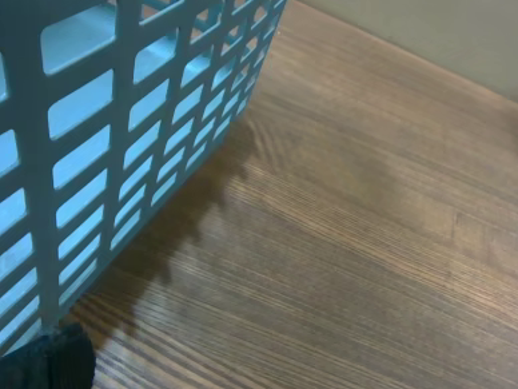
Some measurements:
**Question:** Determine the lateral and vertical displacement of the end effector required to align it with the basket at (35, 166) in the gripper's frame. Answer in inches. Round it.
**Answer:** 3 inches left, 1 inch up.

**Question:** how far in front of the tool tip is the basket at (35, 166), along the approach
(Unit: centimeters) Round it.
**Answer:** Approximately 4 centimeters.

